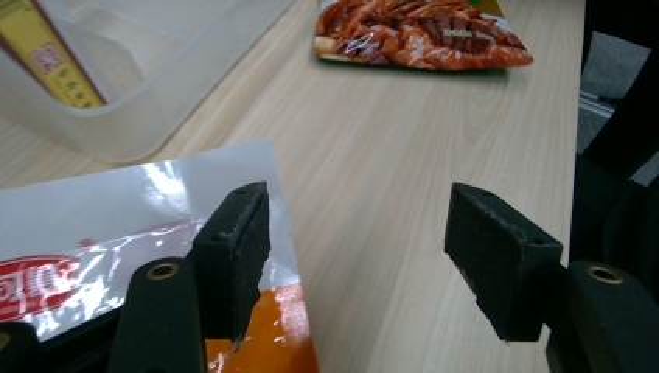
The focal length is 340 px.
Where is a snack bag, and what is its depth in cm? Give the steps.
Pixel: (420, 31)
Opposite edges: (314, 35), (515, 35)
Apparent size = 515 - 314 = 201 px
Real size ≈ 15.0 cm
Depth = focal length · real size / apparent size = 340 · 15.0 / 201 = 25.4 cm
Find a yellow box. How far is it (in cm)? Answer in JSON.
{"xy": [48, 64], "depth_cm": 15.2}
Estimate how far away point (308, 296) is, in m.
0.162
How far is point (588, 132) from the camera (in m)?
1.094
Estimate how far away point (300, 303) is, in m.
0.130
